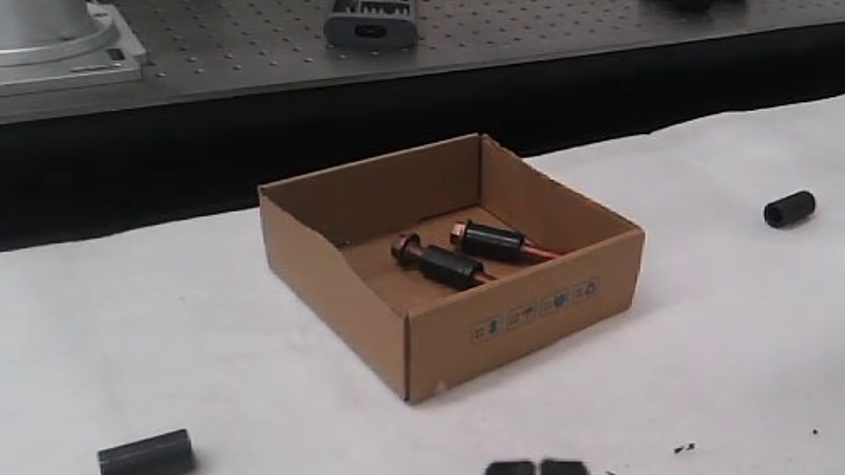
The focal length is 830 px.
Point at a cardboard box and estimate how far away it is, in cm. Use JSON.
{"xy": [430, 336], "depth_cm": 37.2}
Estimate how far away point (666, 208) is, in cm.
56.2
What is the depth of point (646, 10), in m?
0.767
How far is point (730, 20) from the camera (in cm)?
75.9
